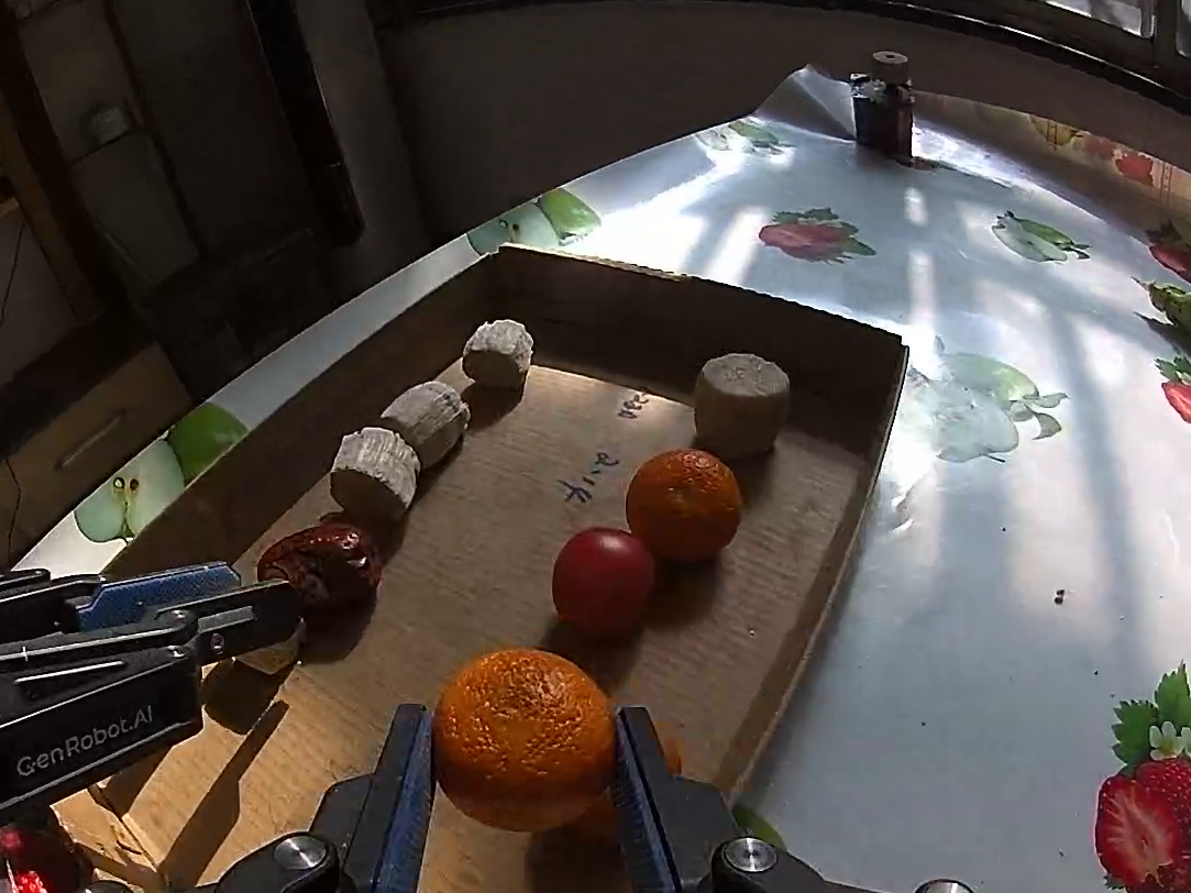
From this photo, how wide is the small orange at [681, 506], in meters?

0.035

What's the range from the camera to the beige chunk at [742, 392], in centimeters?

21.9

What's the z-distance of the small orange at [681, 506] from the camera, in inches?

7.6

